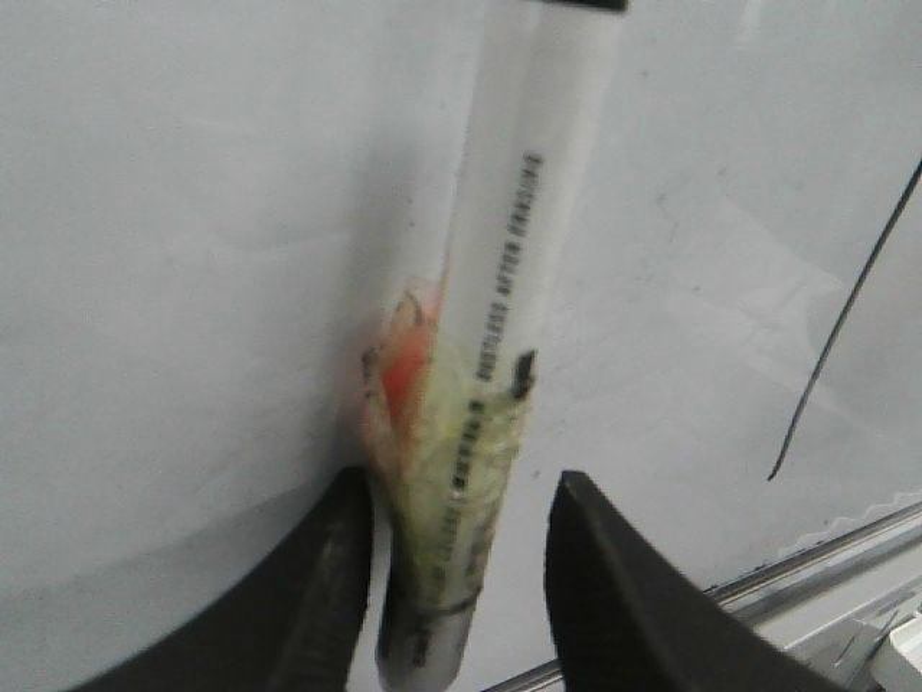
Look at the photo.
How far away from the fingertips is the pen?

Roughly 3.5 centimeters

